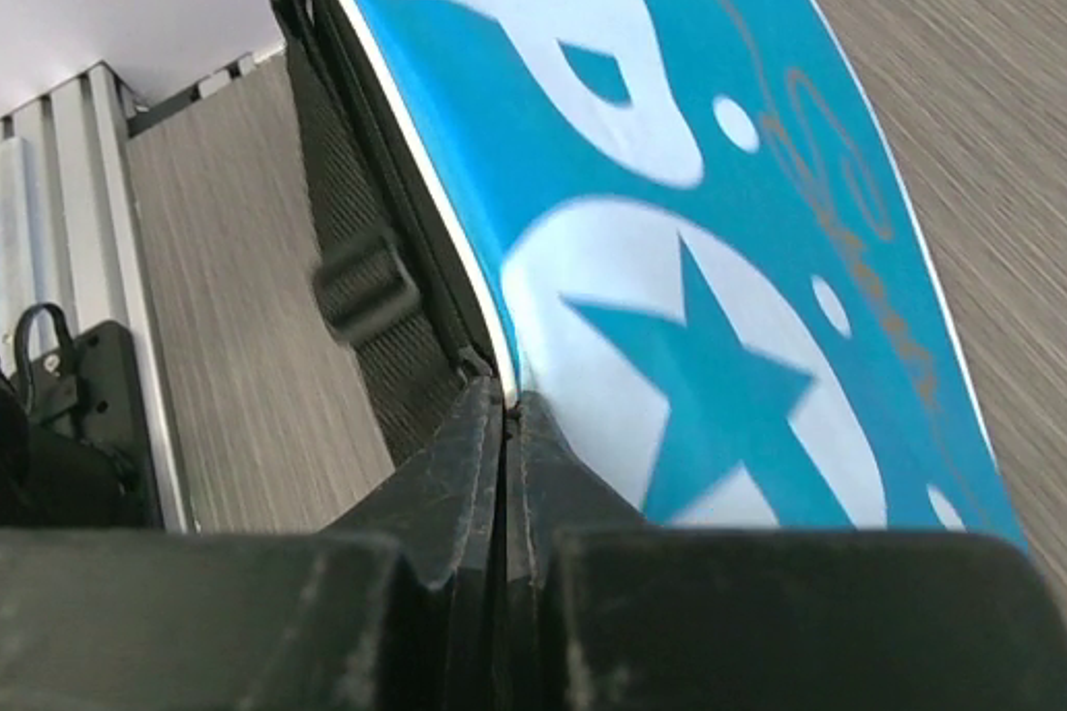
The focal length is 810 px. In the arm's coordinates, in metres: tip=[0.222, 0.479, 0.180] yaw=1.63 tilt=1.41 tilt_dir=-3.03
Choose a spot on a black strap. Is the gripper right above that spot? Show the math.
Black strap: at (360, 286)
Spot straight below the gripper: (642, 582)
Offset right in the image ~ -0.028 m
Offset up in the image ~ 0.026 m
Image right, in the arm's axes = (cos(yaw), sin(yaw)) = (cos(1.63), sin(1.63)) = (-0.059, 0.998)
Image up, in the arm's axes = (-sin(yaw), cos(yaw)) = (-0.998, -0.059)
Move = offset right * image right + offset up * image up = -0.028 * (-0.059, 0.998) + 0.026 * (-0.998, -0.059) = (-0.024, -0.029) m
Target = tip + move = (0.222, 0.479) + (-0.024, -0.029) = (0.198, 0.450) m
Length of the move = sqrt((-0.024)**2 + (-0.029)**2) = 0.038 m
Lined up (within 0.02 m)? 0.038 >= 0.02, so no
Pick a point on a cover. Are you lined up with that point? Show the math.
Cover: at (681, 228)
Spot straight below the gripper: (642, 582)
Offset right in the image ~ 0.034 m
Offset up in the image ~ 0.055 m
Image right, in the arm's axes = (cos(yaw), sin(yaw)) = (cos(1.63), sin(1.63)) = (-0.059, 0.998)
Image up, in the arm's axes = (-sin(yaw), cos(yaw)) = (-0.998, -0.059)
Move = offset right * image right + offset up * image up = 0.034 * (-0.059, 0.998) + 0.055 * (-0.998, -0.059) = (-0.057, 0.031) m
Target = tip + move = (0.222, 0.479) + (-0.057, 0.031) = (0.165, 0.510) m
Length of the move = sqrt((-0.057)**2 + 0.031**2) = 0.065 m
Lined up (within 0.02 m)? 0.065 >= 0.02, so no
